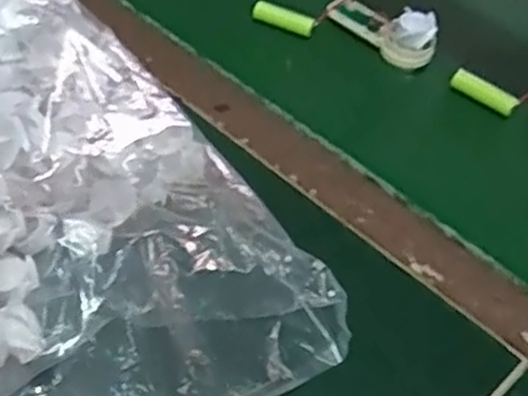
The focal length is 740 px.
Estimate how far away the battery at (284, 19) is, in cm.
59.9
